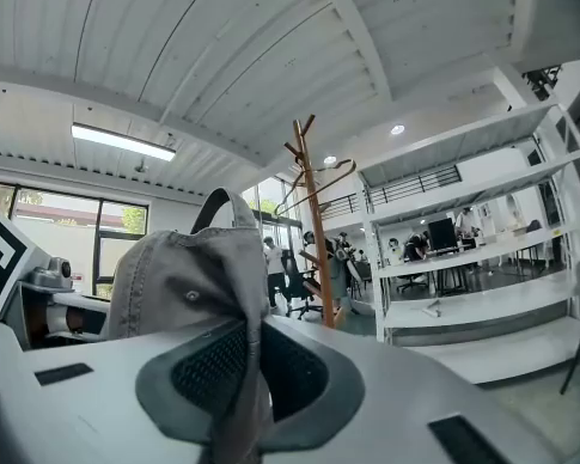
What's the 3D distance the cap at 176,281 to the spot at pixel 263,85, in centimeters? approx 207.9 centimeters
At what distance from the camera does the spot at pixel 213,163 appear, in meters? It's roughly 2.666 meters from the lens.
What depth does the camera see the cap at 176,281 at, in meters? 0.092 meters from the camera.
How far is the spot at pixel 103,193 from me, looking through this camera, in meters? Around 2.151 meters.
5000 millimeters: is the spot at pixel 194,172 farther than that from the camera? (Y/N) N
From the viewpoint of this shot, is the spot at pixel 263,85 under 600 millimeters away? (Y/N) N
